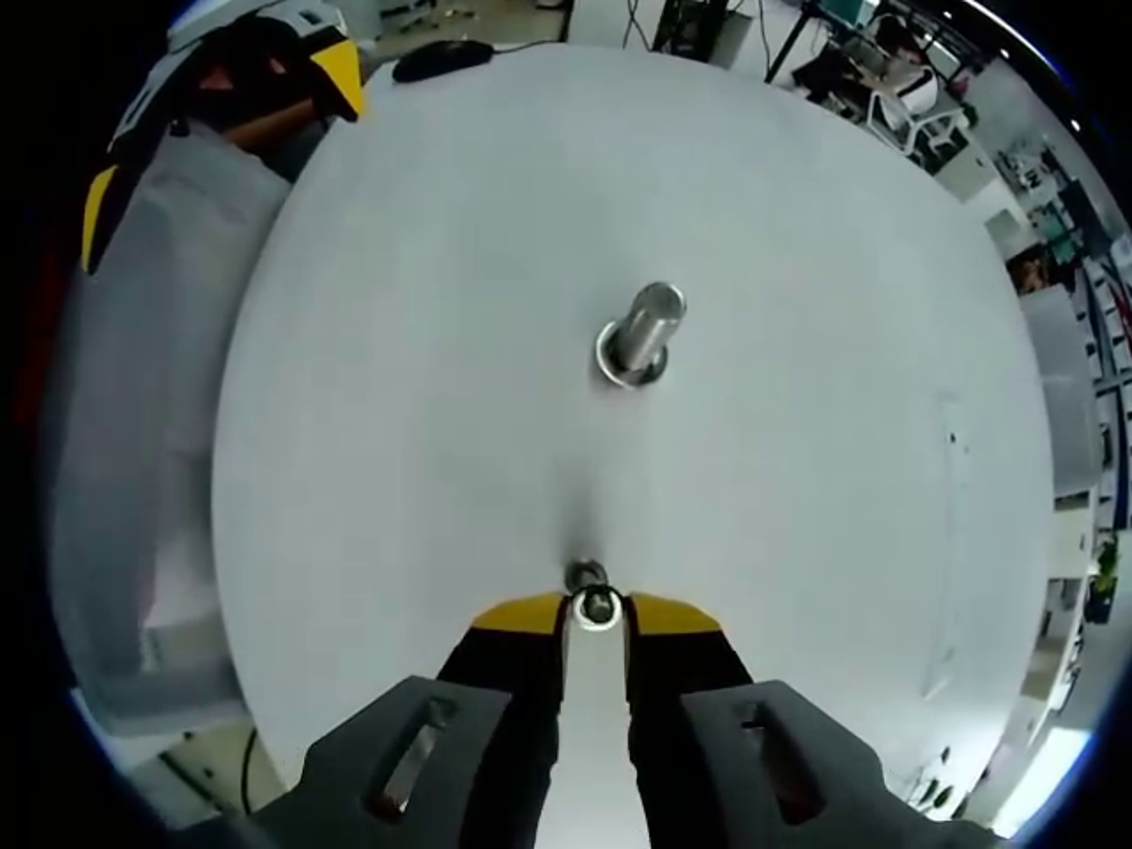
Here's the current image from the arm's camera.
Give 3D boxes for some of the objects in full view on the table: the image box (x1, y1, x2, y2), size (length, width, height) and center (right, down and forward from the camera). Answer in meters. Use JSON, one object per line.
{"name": "silver metal bolt", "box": [596, 283, 686, 389], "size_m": [0.034, 0.023, 0.066], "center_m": [0.030, -0.034, 0.157]}

